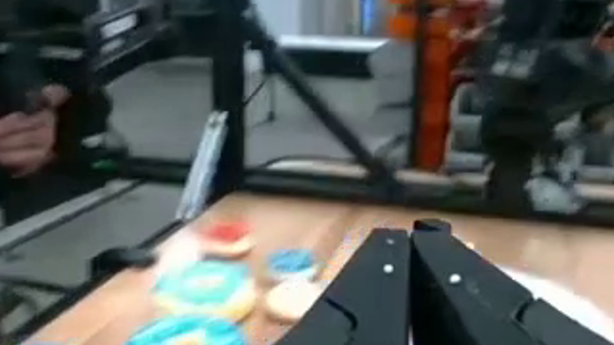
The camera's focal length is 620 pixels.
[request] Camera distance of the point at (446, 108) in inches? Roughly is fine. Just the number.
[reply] 103
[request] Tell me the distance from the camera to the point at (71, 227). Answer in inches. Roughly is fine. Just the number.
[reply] 119
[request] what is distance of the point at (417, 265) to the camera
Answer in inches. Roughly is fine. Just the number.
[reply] 3
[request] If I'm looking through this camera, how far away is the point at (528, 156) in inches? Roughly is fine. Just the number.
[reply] 29
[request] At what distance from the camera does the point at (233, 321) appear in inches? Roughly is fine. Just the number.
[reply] 20
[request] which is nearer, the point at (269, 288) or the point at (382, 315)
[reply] point at (382, 315)
